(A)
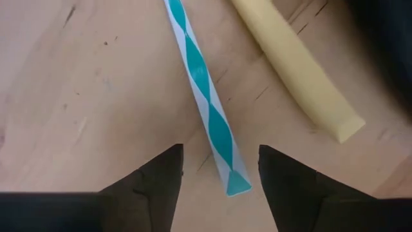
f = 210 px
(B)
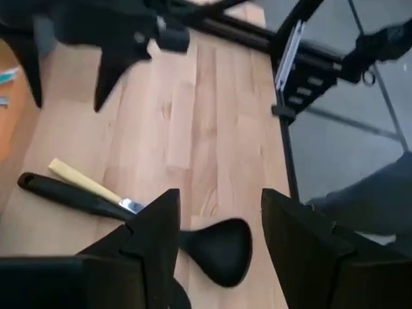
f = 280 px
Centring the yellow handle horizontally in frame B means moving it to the right.
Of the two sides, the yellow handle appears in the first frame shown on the right.
